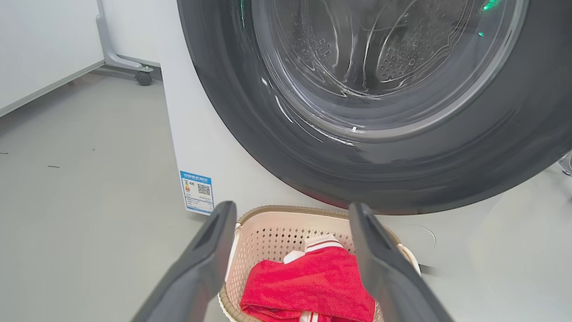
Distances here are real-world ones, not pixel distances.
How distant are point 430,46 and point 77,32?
1.11 m

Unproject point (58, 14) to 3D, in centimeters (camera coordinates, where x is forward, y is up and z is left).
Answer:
(89.1, 44.4, 69.0)

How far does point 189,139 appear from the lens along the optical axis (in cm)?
48.1

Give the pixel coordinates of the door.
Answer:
[507, 134]

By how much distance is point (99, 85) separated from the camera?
0.99 meters

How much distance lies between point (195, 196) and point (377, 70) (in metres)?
0.40

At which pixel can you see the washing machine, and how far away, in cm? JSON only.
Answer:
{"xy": [187, 105], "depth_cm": 44.1}

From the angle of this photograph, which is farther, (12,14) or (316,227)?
(12,14)

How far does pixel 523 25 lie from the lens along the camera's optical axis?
0.28 m

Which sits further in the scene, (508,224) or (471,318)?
(508,224)

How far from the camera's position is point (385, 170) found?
383 millimetres

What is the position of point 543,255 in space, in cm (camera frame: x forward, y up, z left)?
(69.2, -25.2, -69.0)

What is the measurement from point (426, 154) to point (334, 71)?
164 millimetres

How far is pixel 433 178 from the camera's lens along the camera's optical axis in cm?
36.5

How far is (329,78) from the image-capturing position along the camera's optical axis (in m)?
0.39

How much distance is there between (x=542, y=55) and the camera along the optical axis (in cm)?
27.6

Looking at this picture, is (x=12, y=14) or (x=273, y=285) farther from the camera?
(x=12, y=14)

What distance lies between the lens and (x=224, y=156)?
48.2 cm

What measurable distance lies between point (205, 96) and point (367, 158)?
24.7 cm
